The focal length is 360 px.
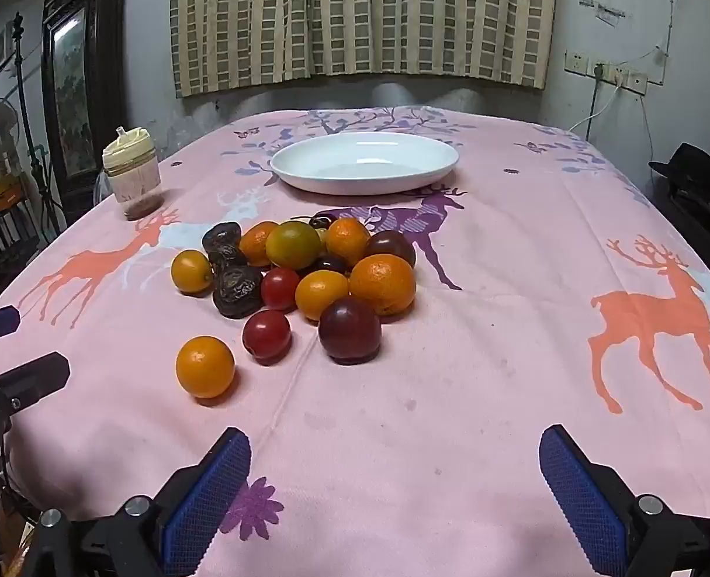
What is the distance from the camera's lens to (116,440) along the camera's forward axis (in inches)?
6.71

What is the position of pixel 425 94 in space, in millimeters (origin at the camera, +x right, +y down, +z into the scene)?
(231, -707, 1155)

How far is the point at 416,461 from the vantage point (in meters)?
0.156

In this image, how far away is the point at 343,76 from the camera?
1177mm

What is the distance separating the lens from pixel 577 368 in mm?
196

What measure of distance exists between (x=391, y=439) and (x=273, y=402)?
2.80 inches

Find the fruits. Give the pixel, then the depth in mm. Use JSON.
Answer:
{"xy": [305, 285], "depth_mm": 246}

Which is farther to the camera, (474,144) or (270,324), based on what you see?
(474,144)

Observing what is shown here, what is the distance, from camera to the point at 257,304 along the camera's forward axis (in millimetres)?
264

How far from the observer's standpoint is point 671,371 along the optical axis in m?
0.179

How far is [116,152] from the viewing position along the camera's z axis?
39.3 cm

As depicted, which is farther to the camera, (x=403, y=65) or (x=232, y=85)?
(x=232, y=85)

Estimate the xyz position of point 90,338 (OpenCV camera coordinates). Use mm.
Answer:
(-238, 35, 256)

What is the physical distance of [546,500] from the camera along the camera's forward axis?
0.128 metres

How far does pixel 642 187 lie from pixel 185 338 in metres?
1.567

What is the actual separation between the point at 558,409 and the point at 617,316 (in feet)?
0.388

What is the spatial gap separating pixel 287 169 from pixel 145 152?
0.214 m

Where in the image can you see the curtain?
(366,7)

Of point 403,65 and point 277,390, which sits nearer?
point 277,390
